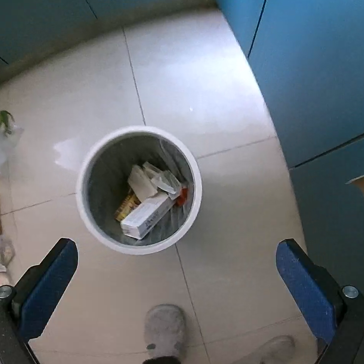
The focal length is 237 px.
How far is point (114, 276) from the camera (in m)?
0.67
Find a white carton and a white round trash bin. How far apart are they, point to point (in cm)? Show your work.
White carton: at (145, 216), depth ≈ 48.9 cm
White round trash bin: at (196, 176), depth ≈ 42.1 cm
Offset in the image plane ≈ 13.2 cm
Depth offset = 48.9 - 42.1 = 6.8 cm
Straight-line distance = √(offset in the image plane² + depth offset²) = √(13.2² + 6.8²) = 14.8 cm
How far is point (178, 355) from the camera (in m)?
0.56
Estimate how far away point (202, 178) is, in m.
0.69
